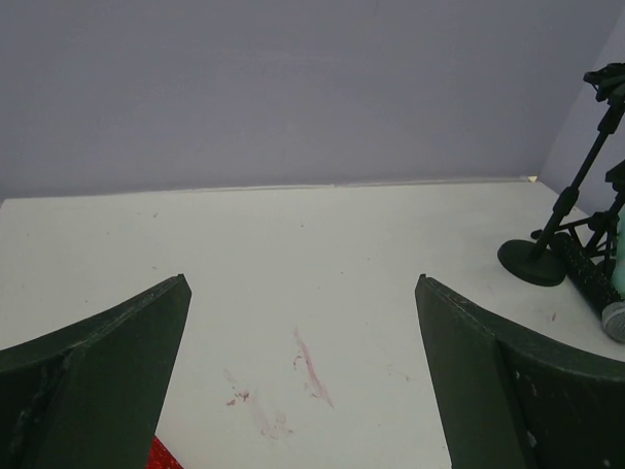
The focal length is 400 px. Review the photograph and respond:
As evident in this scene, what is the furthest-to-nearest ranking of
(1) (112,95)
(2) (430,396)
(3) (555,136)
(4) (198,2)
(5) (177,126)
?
(3) (555,136), (5) (177,126), (1) (112,95), (4) (198,2), (2) (430,396)

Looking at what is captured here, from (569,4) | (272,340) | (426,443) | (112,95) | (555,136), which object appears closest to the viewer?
(426,443)

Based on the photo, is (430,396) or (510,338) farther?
(430,396)

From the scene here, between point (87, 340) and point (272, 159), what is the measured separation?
0.690 m

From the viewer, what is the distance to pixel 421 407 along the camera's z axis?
0.433 metres

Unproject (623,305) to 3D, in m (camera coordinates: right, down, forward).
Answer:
(0.427, 0.097, 0.539)

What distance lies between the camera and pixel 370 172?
2.768 feet

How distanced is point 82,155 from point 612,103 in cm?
79.0

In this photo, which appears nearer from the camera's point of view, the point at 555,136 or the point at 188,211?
the point at 188,211

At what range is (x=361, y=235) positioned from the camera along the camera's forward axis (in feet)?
2.252

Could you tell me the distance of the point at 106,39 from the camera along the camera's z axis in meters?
0.567

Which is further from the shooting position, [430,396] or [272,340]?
[272,340]

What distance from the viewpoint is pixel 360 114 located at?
759 mm

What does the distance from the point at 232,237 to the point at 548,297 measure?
1.644ft

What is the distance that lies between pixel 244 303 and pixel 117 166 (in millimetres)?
349

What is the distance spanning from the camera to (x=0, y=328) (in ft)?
1.465

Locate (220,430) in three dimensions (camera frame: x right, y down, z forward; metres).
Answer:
(-0.088, 0.188, 0.386)

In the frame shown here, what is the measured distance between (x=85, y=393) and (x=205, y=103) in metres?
0.640

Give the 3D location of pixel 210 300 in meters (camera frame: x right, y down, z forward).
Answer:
(-0.131, 0.085, 0.521)

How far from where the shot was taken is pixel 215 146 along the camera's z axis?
0.709 metres

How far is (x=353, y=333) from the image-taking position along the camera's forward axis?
50.7 centimetres

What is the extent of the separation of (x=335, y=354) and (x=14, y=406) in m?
0.434

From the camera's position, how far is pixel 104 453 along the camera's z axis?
0.093 metres
